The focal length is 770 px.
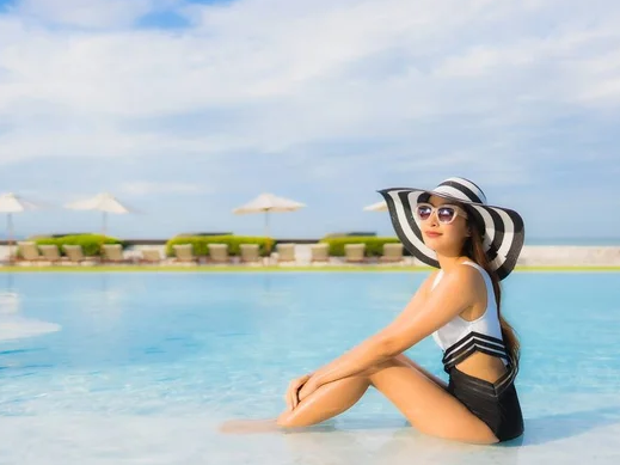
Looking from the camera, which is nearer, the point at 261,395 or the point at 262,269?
the point at 261,395

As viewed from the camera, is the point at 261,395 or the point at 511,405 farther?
the point at 261,395

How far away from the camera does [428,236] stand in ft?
12.2

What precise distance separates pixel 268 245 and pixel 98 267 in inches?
213

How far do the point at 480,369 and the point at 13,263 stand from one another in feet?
75.6

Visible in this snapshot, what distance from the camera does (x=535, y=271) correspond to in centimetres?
2154

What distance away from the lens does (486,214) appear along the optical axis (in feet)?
12.2

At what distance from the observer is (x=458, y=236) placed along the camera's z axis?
3727mm

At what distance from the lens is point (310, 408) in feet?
13.3

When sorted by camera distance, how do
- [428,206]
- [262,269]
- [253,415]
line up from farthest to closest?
[262,269], [253,415], [428,206]

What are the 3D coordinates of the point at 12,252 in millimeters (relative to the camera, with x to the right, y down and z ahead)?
(-10156, 693, 25979)

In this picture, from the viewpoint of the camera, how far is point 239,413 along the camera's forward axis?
223 inches

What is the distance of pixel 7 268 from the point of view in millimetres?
22382

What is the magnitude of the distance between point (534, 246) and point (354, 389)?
2240 cm

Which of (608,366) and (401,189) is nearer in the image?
(401,189)

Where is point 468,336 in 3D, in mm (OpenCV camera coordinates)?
(769, 503, 3735)

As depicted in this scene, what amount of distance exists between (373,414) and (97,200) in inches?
921

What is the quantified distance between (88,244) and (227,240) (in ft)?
14.6

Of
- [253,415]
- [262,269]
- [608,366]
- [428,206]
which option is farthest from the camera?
[262,269]

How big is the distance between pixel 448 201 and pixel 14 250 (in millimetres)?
24986

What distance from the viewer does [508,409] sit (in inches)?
154

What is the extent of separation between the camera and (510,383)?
386cm

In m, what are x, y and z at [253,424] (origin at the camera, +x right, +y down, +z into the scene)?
(-0.33, 1.12, 4.44)
